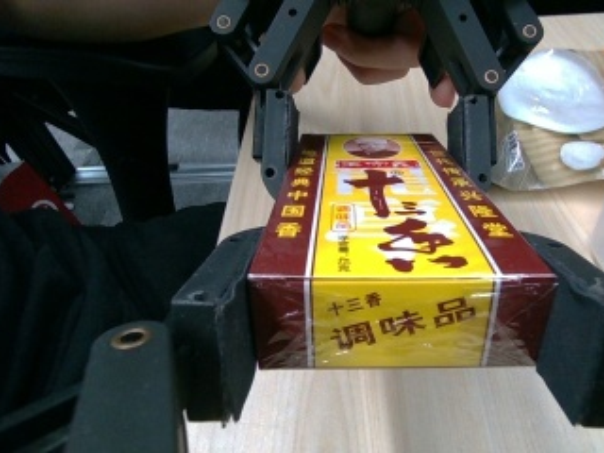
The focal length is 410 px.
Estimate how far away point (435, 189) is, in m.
0.110
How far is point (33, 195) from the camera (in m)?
1.002
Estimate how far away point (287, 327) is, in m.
0.075
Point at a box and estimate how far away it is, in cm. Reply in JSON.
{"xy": [401, 278], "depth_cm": 7.2}
